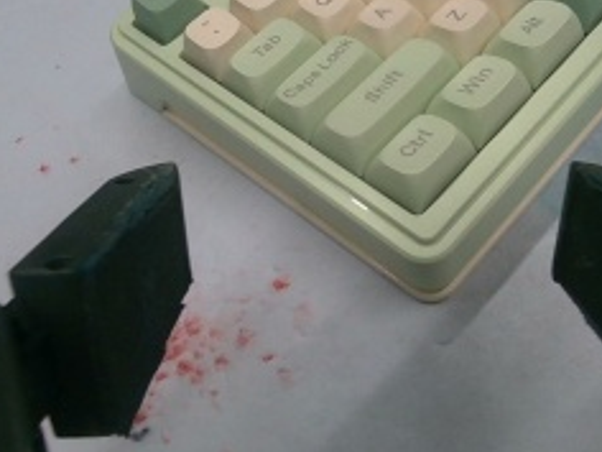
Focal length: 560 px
- Would a gripper starting at the left edge of the image have less or more risk of hitting the Ctrl key @ (422, 162) than one at the right edge?
- Less.
- Which half of the photo should I crop off to keep the Ctrl key @ (422, 162), right or left?
- Left.
- To fix the centring error on the keyboard @ (394, 65), should the camera be rotated right or left?
- Right.
